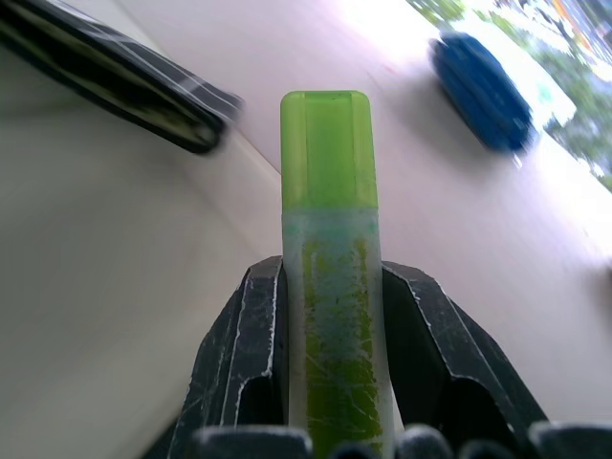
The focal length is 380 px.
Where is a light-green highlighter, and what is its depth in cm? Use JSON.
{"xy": [340, 402], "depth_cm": 7.8}
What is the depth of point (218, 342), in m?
0.063
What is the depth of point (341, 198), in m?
0.090
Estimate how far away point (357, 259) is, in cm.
8.7
